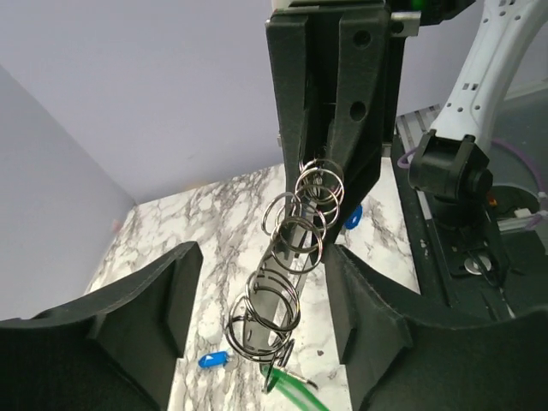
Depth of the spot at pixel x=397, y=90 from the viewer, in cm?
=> Close to 19.5 cm.
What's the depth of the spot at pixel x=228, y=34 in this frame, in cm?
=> Its depth is about 63.5 cm.
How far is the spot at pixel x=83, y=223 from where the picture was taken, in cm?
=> Somewhere near 81.7 cm.
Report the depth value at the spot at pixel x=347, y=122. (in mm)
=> I'd say 170 mm.
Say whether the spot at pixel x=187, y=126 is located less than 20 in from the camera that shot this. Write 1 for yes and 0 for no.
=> 0
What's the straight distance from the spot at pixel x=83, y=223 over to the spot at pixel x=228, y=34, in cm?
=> It comes to 56.0 cm.
